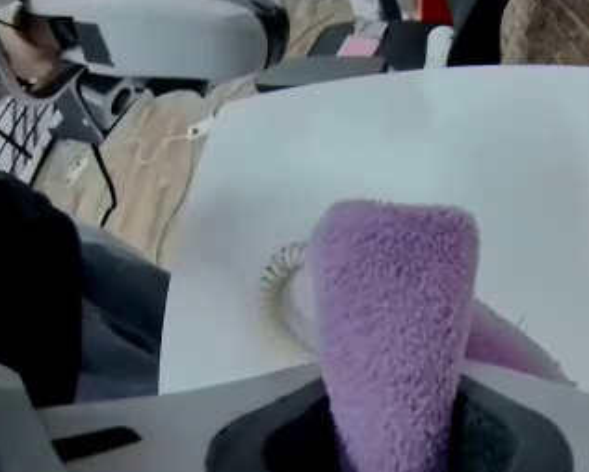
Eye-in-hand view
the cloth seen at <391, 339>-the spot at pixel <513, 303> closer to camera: The cloth seen at <391, 339>.
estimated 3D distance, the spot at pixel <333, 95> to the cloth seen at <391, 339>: 22.9 cm.
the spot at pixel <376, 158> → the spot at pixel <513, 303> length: 13.4 cm.
